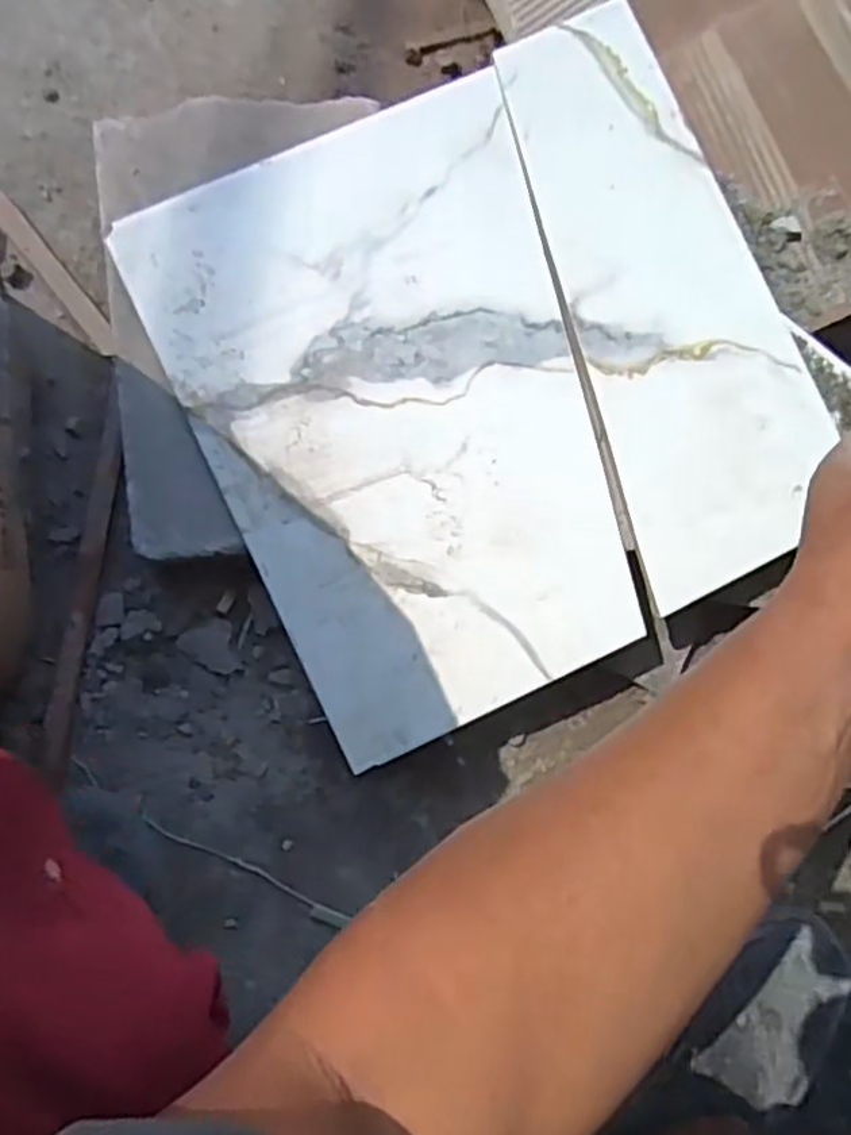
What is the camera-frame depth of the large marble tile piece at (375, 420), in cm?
58.4
